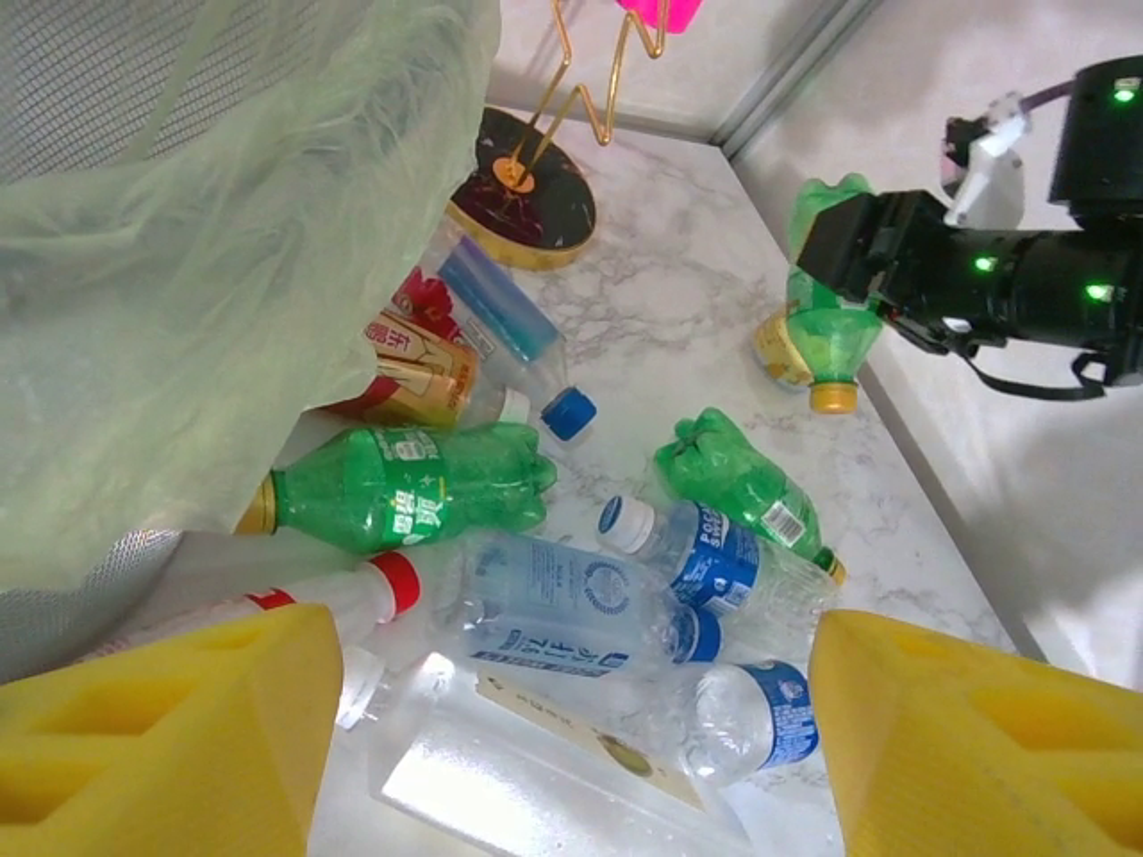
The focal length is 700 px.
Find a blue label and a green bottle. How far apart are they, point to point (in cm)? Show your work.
Blue label: pixel (717, 579), depth ≈ 40.1 cm
Green bottle: pixel (379, 490), depth ≈ 31.7 cm
Difference across the image ≈ 18.1 cm
Depth difference = 40.1 - 31.7 = 8.4 cm
Straight-line distance = sqrt(difference across the image^2 + depth difference^2) = sqrt(18.1^2 + 8.4^2) = 20.0 cm
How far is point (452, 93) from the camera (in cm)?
11.3
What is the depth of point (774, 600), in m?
0.41
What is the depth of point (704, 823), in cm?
31.6
